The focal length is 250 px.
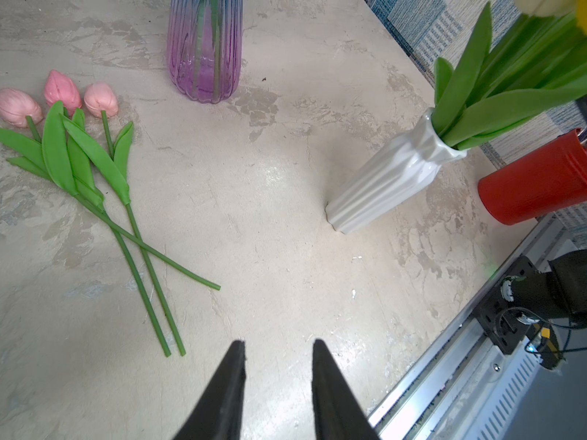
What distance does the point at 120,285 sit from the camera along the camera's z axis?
0.813 feet

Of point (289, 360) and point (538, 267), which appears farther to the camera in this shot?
point (538, 267)

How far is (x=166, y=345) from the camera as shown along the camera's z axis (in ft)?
0.794

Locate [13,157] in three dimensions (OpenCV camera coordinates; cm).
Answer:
(-31.1, -6.6, 25.4)

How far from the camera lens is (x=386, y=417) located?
0.993 ft

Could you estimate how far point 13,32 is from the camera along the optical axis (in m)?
0.302

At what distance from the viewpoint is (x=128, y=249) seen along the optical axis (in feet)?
0.861

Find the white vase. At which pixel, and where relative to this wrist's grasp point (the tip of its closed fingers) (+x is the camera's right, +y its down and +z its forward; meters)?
(386,182), offset (0.103, -0.086, 0.170)

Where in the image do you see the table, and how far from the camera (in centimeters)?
[284,213], 34.9 centimeters

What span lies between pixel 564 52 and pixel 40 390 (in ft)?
1.427

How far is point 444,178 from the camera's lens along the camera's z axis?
0.515 metres

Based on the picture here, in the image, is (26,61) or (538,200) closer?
(26,61)

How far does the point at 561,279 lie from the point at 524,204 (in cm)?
16.8

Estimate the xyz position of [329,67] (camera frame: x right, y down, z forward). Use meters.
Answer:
(0.075, -0.307, 0.522)

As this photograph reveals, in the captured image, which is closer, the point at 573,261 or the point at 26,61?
the point at 26,61

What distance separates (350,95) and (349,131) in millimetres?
96

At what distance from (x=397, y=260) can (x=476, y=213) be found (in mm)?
242

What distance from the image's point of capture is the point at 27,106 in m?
0.255

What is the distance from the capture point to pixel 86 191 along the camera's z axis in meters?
0.257
